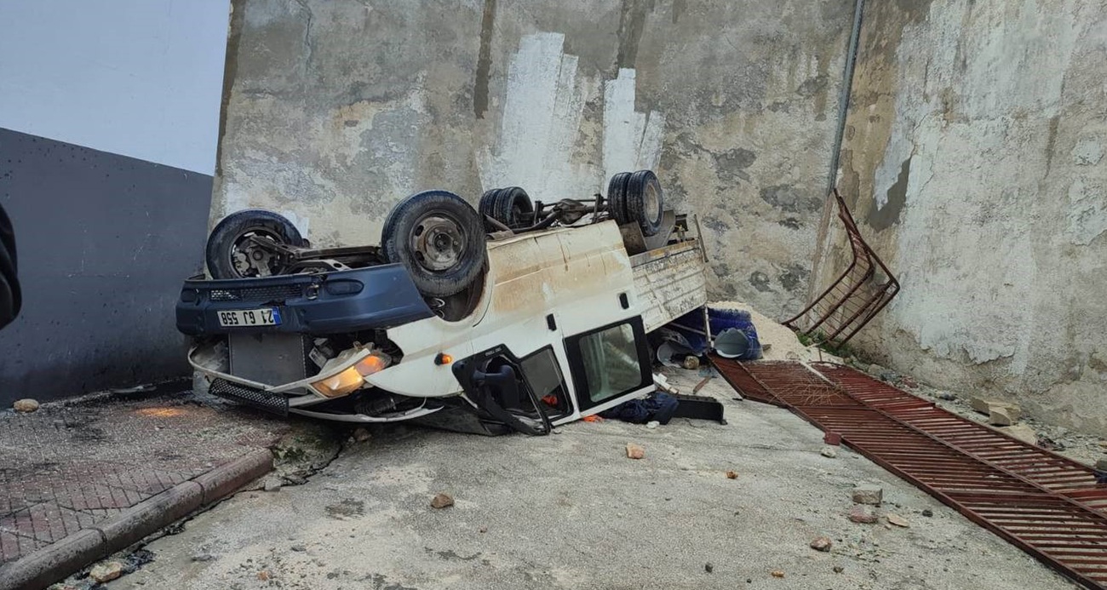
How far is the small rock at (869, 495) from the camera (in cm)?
419.1
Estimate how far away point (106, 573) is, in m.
2.81
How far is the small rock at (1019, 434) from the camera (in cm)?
632.8
